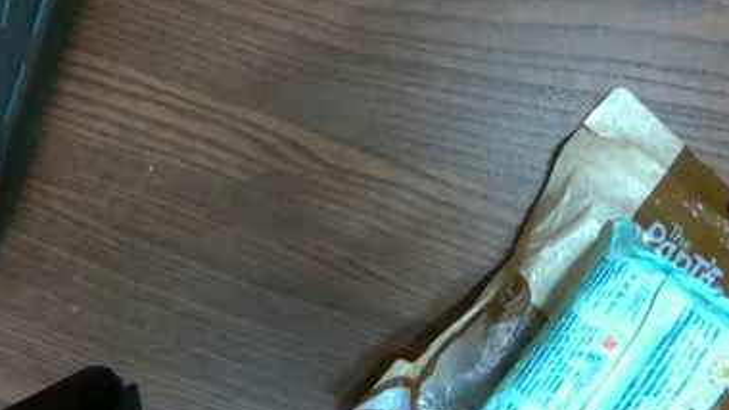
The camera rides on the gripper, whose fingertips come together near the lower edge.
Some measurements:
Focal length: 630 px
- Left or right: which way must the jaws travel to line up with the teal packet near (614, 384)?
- right
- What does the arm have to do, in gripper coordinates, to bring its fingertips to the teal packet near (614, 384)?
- 7.6 centimetres right / 11.1 centimetres down / 12.0 centimetres forward
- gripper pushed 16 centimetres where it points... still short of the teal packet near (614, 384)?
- no
